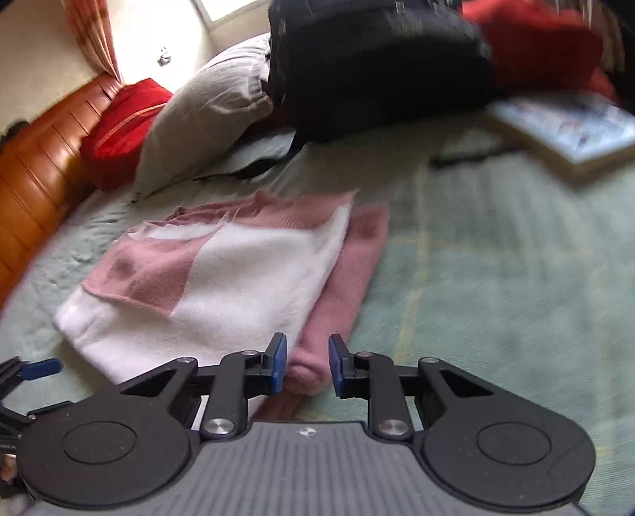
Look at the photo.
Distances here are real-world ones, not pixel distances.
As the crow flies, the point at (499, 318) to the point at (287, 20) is 53.7 cm.
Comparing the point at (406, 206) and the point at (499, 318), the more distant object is the point at (406, 206).
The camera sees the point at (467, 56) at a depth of 24.8 cm.
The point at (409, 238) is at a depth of 25.9 cm.
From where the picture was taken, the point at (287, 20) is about 37.3 cm away.
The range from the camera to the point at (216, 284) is 26.6 cm.
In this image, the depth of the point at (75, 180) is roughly 106.3 cm.
